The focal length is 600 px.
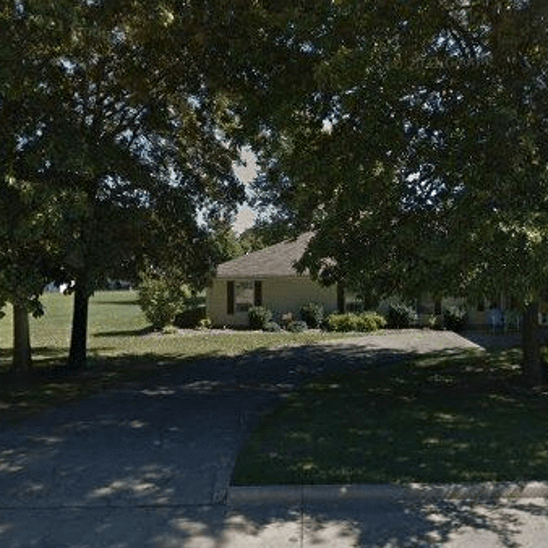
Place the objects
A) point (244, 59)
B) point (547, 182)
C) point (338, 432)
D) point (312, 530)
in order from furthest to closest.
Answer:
1. point (244, 59)
2. point (338, 432)
3. point (547, 182)
4. point (312, 530)

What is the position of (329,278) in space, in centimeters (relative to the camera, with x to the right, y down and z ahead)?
(118, 8, 1213)

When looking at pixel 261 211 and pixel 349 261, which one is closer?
pixel 349 261

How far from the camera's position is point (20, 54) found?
8.98m

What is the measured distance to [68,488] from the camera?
6838 millimetres

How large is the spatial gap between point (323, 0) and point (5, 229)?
5.67 metres

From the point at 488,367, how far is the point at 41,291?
10612 mm

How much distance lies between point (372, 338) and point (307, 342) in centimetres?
282

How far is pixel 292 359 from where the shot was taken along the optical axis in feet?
56.9

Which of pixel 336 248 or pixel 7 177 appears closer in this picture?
pixel 7 177

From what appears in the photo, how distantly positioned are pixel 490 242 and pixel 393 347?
40.9ft

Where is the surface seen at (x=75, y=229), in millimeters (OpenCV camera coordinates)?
(-2997, -685, 9556)

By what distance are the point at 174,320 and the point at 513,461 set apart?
22728mm

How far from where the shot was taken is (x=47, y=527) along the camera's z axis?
583cm

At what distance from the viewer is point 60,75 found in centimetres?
1031

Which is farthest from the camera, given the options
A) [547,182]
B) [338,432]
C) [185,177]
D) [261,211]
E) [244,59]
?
[261,211]

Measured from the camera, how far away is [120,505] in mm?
6309

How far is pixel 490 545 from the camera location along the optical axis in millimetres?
5077

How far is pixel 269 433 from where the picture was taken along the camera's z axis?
868 cm

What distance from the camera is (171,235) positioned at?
48.2 feet

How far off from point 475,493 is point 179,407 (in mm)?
6061

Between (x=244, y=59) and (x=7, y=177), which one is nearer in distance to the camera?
(x=7, y=177)

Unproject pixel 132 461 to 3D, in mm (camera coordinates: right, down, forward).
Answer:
(-1738, 2348, 7732)
